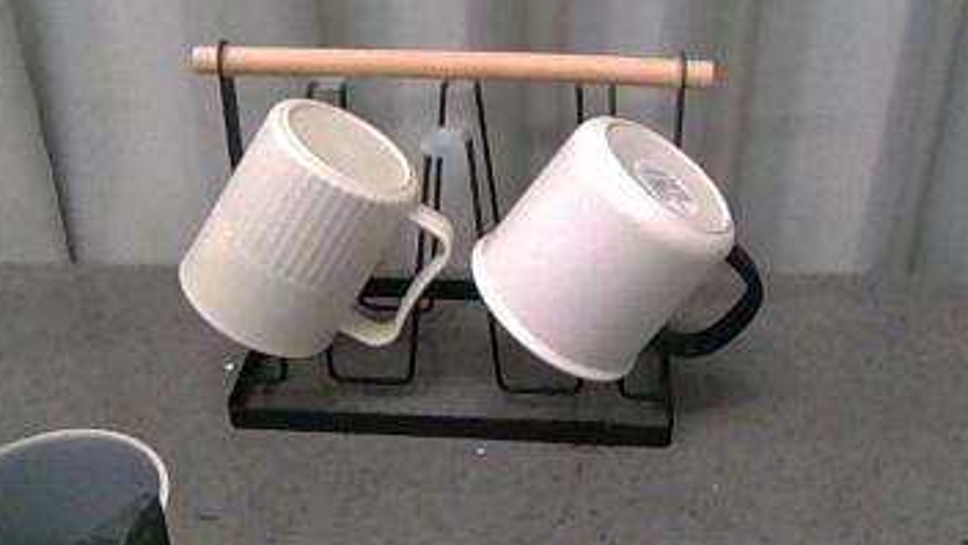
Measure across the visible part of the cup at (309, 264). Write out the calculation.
True size ≈ 11.6 cm
Edges: (256, 350), (387, 139)
Size in pixels = √((387 - 256)² + (350 - 139)²) = 248 px
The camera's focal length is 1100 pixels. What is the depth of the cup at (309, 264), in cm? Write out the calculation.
Distance from the camera = focal length × true size / size in pixels = 1100 × 11.6 / 248 = 51.5 cm
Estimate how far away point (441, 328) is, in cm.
63.5
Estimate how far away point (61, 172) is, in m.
0.693
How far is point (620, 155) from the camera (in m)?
0.476
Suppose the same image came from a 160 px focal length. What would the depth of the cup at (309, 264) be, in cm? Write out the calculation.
Distance from the camera = focal length × true size / size in pixels = 160 × 11.6 / 248 = 7.5 cm
